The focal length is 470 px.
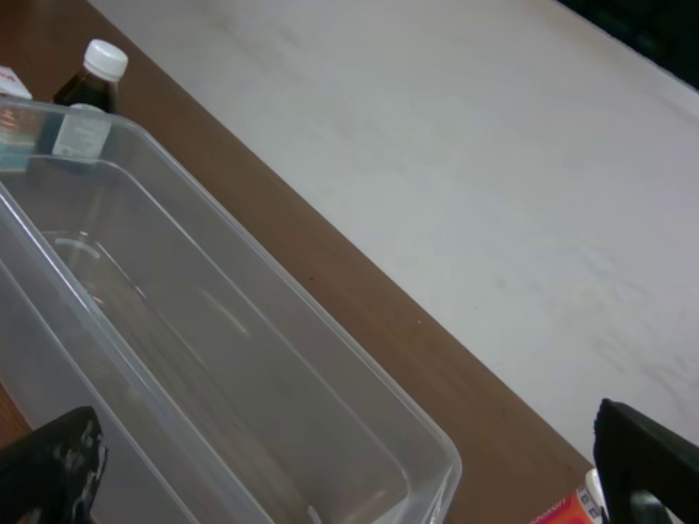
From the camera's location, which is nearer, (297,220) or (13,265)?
(13,265)

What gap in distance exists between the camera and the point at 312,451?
11.64 inches

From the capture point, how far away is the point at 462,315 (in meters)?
0.64

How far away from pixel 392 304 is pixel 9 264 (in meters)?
0.45

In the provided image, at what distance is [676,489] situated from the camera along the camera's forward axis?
0.07 m

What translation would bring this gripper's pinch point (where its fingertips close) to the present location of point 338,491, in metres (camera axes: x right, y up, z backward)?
(-0.003, -0.105, -0.193)

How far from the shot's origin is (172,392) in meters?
0.30

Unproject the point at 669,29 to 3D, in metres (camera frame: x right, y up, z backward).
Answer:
(0.345, 0.251, -0.517)

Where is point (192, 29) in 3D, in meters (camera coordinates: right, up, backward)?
(-0.258, 0.383, -0.762)

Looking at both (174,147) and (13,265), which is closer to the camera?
(13,265)

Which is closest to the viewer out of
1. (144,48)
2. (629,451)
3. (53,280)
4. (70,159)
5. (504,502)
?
(629,451)

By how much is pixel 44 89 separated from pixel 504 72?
1.744ft

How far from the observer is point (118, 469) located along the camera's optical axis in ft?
0.66

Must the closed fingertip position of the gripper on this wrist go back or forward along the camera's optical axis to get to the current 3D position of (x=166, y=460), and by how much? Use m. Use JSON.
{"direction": "forward", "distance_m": 0.086}

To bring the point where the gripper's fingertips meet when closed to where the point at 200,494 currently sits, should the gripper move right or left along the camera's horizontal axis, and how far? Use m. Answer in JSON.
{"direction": "left", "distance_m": 0.052}

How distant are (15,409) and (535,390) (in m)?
0.57

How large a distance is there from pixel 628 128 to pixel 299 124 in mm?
426

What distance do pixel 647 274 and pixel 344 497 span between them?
1.475 feet

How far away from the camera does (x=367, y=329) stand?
52.5 centimetres

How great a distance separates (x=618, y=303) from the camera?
563 millimetres

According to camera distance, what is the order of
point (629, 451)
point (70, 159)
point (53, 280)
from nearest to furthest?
point (629, 451) < point (53, 280) < point (70, 159)

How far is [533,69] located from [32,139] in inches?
20.60

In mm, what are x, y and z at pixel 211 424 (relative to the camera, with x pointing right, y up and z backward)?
(-88, -103, -297)

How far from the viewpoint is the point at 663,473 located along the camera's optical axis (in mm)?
75

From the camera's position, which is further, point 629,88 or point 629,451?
point 629,88

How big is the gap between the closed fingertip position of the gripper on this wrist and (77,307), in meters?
0.15

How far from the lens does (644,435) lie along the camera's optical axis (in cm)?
8.0
